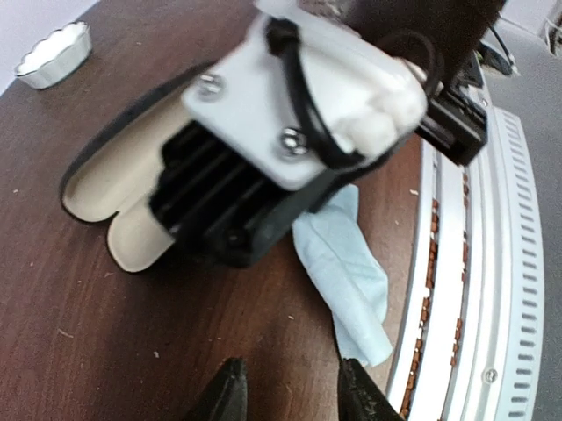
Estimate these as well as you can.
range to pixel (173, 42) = 33.2cm
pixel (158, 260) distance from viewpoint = 18.5cm
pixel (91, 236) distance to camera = 21.5cm
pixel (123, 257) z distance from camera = 18.9cm
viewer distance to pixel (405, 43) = 8.5cm
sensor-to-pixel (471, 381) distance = 15.8cm
